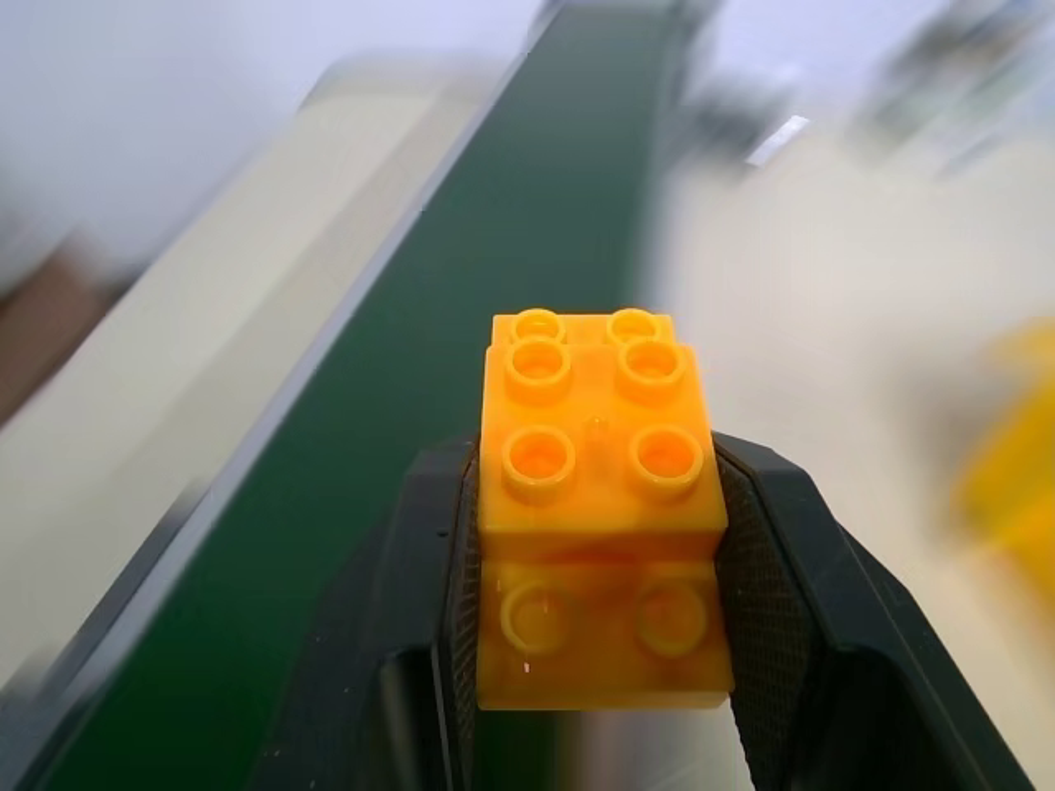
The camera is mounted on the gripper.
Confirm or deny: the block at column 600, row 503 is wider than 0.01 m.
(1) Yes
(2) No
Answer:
1
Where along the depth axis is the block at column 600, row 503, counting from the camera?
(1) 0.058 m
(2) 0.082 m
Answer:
2
